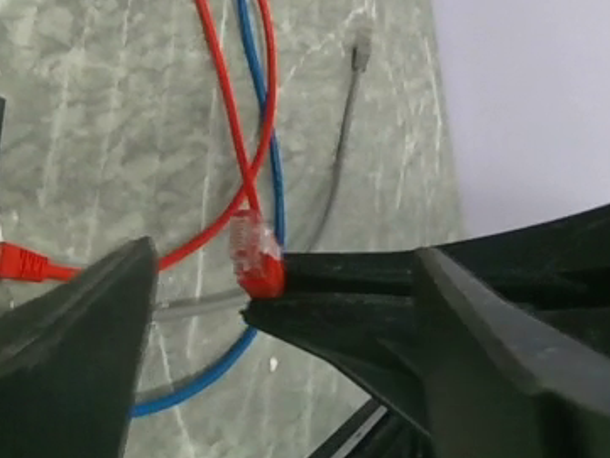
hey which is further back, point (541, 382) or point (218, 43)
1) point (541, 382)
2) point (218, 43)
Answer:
2) point (218, 43)
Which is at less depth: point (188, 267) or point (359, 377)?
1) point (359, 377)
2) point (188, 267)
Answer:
1) point (359, 377)
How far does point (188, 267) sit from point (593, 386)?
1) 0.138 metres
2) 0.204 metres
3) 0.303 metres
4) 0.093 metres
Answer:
3) 0.303 metres
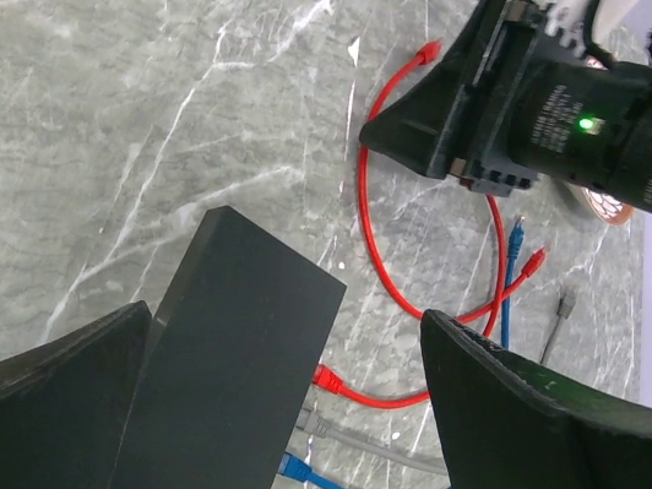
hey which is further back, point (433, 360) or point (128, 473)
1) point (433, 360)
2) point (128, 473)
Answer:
2) point (128, 473)
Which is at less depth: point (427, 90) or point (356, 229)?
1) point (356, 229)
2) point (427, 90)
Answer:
2) point (427, 90)
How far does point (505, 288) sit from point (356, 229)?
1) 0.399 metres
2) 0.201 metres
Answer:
2) 0.201 metres
